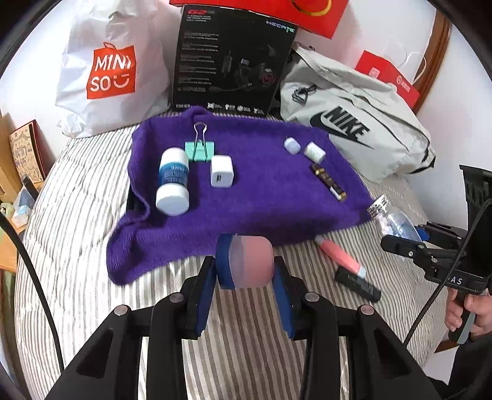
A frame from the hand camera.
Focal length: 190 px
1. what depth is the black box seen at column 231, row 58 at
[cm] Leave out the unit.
25.9
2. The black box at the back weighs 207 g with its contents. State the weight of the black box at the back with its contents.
207 g
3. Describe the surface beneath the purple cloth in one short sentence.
It is a surface covered with light, striped fabric.
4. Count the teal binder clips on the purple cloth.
One binder clip
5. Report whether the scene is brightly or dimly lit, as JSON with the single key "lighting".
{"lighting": "bright"}
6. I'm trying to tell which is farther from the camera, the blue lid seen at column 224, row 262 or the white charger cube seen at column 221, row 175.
white charger cube
